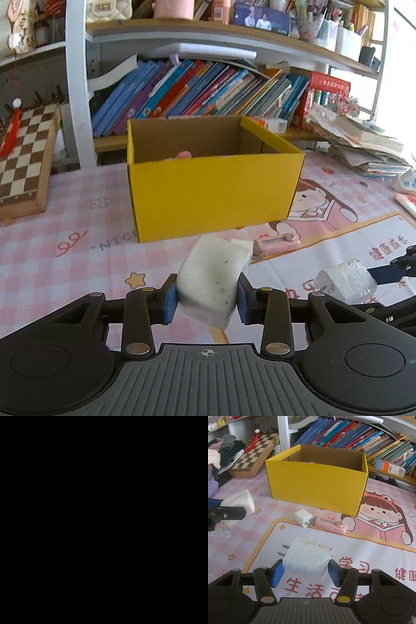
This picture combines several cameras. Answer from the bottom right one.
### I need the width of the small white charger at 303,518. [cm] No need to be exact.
4 cm or so.

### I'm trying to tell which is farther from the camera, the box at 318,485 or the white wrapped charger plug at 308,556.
The box is the more distant one.

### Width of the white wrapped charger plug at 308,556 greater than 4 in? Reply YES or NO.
NO

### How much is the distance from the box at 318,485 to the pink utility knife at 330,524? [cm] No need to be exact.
My estimate is 9 cm.

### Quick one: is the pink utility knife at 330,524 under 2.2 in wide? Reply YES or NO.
YES

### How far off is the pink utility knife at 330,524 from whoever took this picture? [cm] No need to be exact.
Around 27 cm.

